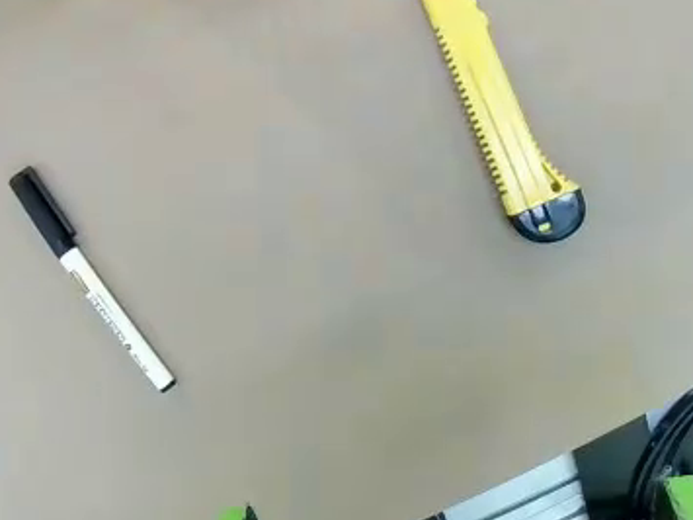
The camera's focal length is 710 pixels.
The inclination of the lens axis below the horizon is 80 deg.
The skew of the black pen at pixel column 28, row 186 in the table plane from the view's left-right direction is 55 deg.
